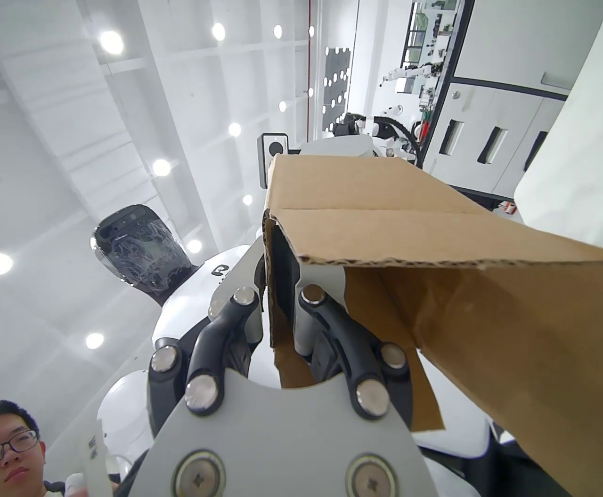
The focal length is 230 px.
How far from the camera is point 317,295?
0.084 meters

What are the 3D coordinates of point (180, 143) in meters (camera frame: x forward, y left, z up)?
(3.580, 1.786, 1.566)

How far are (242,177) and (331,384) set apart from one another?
504.6cm

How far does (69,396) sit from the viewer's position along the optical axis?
10.171ft

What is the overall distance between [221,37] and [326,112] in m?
3.478

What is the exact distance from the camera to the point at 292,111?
5.716m

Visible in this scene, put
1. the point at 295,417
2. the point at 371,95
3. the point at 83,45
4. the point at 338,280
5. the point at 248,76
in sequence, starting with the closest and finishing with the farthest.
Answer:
the point at 295,417, the point at 338,280, the point at 83,45, the point at 248,76, the point at 371,95

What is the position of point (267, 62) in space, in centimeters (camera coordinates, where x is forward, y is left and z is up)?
(461.2, 51.4, 376.3)

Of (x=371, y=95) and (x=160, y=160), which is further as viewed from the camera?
(x=371, y=95)

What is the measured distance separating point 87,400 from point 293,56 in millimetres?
7837

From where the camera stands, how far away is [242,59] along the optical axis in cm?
409.6

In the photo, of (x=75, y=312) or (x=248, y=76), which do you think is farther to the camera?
(x=248, y=76)

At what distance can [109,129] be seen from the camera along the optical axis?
9.743 ft

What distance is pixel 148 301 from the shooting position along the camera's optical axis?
390.8 cm

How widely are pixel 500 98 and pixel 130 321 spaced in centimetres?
487.4

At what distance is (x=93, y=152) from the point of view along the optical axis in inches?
113.75

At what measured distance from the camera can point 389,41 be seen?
4.864m
